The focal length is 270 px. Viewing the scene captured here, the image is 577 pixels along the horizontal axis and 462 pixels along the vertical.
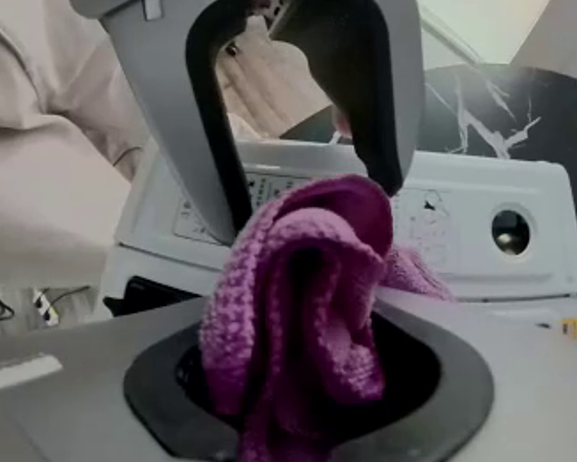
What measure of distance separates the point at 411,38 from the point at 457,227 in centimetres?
8.9

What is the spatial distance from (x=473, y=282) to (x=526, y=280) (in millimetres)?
29

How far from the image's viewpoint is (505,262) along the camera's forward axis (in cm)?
10.8

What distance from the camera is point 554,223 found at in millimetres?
104

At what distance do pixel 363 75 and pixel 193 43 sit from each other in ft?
0.220

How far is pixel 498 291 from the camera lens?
107mm

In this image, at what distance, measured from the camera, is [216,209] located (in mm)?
94

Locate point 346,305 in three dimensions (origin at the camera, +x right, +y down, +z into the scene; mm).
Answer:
(16, 21, 77)

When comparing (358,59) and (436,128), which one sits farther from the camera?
(436,128)

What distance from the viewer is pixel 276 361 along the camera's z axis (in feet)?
0.240

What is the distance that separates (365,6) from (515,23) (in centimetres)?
114.0

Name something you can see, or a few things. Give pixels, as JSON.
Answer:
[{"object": "cloth", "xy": [303, 319]}]

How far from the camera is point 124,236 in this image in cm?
14.5

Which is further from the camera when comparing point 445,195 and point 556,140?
point 556,140

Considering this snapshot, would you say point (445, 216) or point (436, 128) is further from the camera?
point (436, 128)

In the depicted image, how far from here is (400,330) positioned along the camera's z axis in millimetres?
74

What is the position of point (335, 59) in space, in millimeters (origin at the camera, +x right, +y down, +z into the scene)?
(21, -78, 103)

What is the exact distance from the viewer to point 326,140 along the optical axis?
22.6 centimetres
